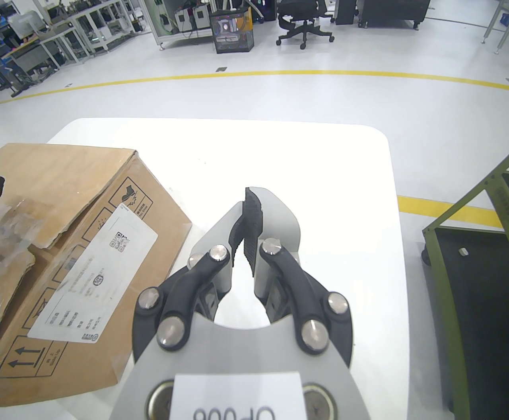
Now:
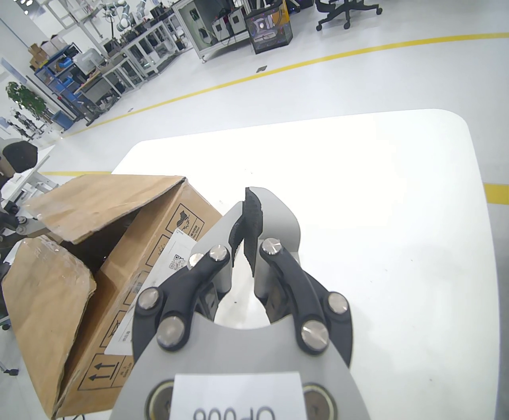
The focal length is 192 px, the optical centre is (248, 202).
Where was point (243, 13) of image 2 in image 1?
[208, 10]
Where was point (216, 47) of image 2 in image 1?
[177, 38]
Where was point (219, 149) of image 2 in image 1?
[172, 137]
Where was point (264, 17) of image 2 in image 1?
[228, 19]
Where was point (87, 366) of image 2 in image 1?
[7, 349]
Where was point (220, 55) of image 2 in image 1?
[180, 46]
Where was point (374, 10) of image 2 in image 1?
[328, 37]
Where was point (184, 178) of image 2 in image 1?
[135, 151]
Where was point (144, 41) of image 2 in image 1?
[97, 14]
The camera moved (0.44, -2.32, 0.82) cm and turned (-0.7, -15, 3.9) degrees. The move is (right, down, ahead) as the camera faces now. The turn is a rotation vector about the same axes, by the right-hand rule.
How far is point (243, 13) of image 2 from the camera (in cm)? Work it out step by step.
Match in image 1: (208, 10)
Lens distortion: too large to triangulate
Depth: about 245.8 cm
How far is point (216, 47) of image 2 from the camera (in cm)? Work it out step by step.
Match in image 1: (177, 38)
Lens distortion: too large to triangulate
Depth: about 287.7 cm
